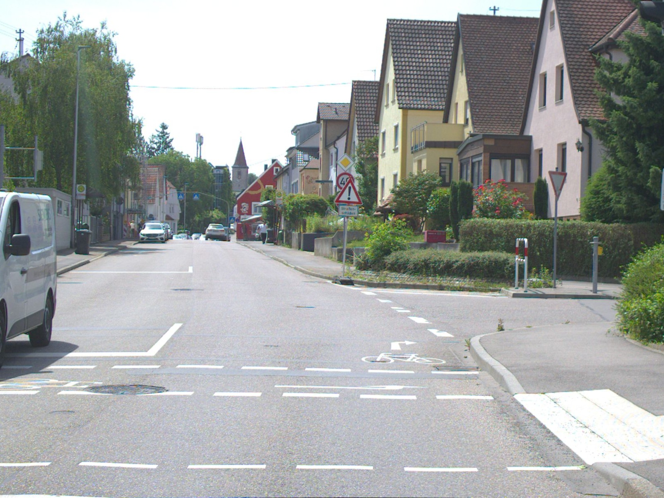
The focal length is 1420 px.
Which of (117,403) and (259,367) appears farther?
(259,367)

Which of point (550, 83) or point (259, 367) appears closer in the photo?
point (259, 367)

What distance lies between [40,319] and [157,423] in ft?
17.8

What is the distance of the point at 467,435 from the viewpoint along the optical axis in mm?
11161

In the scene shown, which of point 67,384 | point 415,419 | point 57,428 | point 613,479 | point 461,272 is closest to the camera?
point 613,479

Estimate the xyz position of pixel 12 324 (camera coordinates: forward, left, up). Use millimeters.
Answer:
(15236, 3421, -799)

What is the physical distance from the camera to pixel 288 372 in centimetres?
1585

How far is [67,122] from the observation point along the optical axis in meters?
70.0

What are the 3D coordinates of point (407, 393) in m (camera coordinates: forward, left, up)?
(14.03, -0.75, -1.41)

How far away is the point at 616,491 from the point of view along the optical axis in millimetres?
8527

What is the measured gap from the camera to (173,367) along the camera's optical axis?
16255 mm

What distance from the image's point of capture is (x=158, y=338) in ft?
67.5

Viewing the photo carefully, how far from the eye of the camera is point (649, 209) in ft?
122

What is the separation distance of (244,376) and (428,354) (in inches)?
158

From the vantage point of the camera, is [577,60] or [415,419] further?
[577,60]

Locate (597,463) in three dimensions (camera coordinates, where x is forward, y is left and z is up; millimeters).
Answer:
(9671, -1806, -1450)

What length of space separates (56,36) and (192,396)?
60506 mm

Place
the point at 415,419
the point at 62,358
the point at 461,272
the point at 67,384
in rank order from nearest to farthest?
the point at 415,419
the point at 67,384
the point at 62,358
the point at 461,272

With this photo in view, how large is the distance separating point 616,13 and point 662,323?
34658mm

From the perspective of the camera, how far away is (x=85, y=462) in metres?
9.71

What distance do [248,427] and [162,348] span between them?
7.58 m

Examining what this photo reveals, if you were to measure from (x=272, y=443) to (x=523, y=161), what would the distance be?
44889 millimetres

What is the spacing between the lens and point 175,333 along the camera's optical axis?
21181 mm
